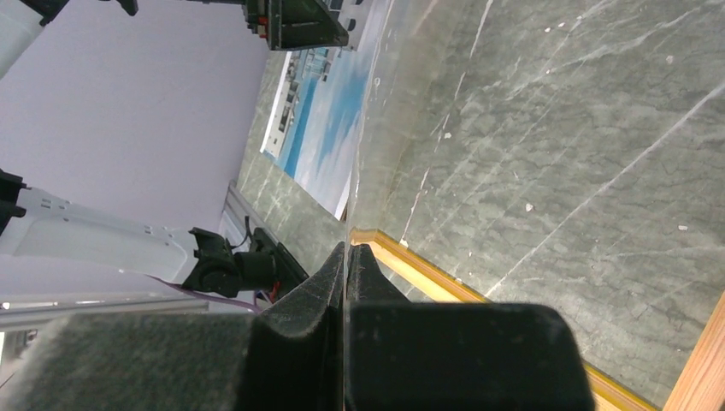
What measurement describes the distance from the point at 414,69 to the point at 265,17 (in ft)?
0.540

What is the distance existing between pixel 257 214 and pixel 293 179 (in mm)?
153

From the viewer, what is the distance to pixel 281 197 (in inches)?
25.02

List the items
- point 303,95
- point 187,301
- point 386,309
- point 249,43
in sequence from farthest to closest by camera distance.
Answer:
point 187,301, point 249,43, point 303,95, point 386,309

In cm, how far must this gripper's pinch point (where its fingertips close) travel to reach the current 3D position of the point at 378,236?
28.4

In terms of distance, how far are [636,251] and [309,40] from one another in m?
0.332

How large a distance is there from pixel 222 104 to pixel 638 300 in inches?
29.08

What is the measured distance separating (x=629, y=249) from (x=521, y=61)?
0.174m

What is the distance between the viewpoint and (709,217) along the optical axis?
0.707ft

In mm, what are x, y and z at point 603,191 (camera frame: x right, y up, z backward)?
(165, 9, -259)

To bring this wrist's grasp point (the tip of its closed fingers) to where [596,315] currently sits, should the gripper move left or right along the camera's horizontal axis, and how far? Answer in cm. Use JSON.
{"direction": "right", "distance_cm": 16.4}

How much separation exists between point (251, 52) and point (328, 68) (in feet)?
0.900

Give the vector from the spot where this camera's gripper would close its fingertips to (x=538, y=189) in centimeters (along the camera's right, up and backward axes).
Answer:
(14.1, 3.0, -14.6)

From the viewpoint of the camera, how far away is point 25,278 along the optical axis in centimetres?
68.3

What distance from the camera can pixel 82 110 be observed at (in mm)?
623

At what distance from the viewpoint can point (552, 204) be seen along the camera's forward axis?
11.24 inches

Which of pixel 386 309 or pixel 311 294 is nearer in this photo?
pixel 386 309

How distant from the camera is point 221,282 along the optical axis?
1.758 ft

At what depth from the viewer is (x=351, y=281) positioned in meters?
0.099

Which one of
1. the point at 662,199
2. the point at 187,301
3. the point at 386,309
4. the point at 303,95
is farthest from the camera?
the point at 187,301

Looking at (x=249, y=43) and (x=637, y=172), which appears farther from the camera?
(x=249, y=43)

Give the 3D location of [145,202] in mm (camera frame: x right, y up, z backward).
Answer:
(-448, 3, -738)

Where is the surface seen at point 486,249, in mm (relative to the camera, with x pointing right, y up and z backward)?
(104, -40, -326)

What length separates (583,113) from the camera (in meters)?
0.274

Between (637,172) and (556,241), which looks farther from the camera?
(556,241)

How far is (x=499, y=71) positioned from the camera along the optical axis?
1.089 feet

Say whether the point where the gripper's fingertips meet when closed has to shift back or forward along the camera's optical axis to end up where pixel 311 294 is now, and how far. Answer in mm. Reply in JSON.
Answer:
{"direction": "back", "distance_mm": 59}
